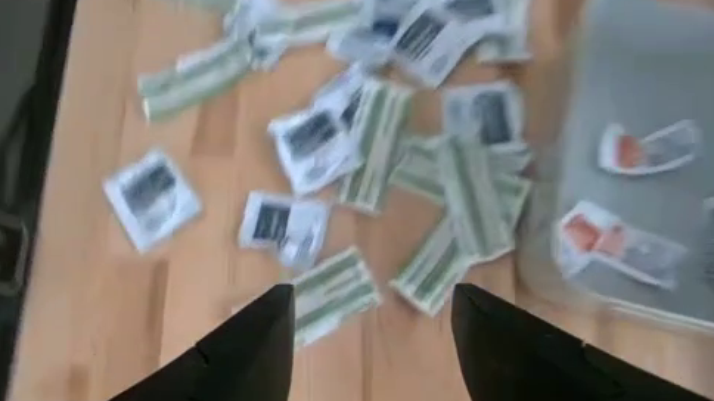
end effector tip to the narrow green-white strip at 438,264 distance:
7.8in.
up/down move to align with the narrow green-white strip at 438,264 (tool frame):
3.0in down.
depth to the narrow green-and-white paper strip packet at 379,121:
12.6in.
